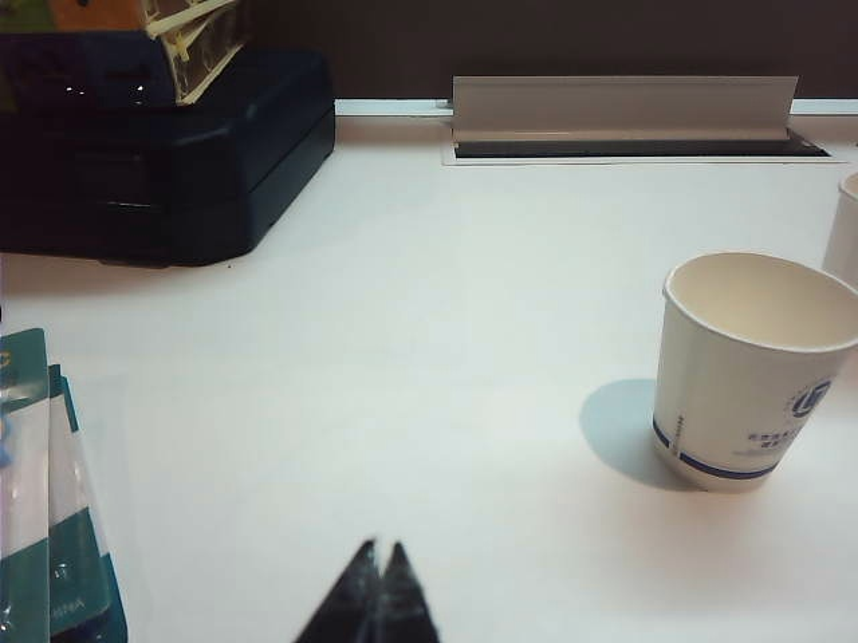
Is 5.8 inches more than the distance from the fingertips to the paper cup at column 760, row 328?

no

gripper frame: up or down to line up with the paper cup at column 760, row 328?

down

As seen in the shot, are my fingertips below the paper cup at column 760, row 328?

yes

